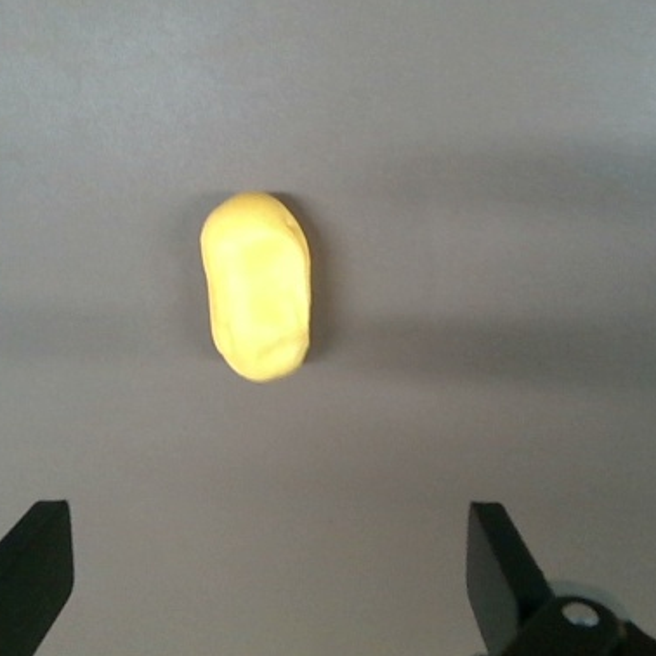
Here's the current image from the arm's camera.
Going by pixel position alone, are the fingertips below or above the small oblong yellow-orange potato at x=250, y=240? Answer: below
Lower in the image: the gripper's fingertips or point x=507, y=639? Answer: point x=507, y=639
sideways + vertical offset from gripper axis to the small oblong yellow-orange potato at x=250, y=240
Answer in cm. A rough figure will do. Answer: left 2 cm, up 7 cm
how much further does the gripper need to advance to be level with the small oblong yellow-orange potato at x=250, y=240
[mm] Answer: 151 mm
